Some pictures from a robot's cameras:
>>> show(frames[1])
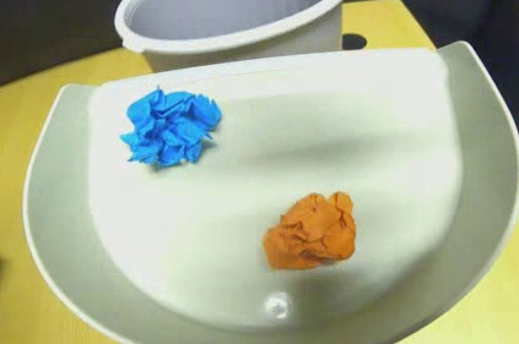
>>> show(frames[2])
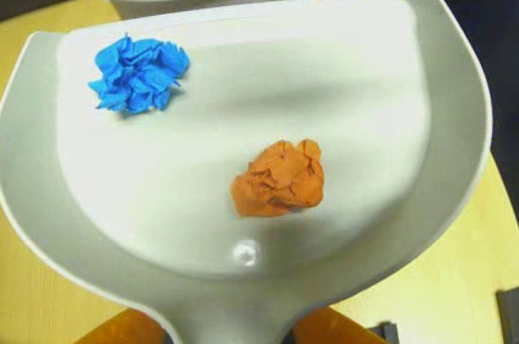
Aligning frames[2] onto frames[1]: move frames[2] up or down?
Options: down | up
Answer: down
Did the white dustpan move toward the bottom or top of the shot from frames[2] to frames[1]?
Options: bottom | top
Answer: bottom
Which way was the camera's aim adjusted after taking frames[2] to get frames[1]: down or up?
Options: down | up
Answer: up
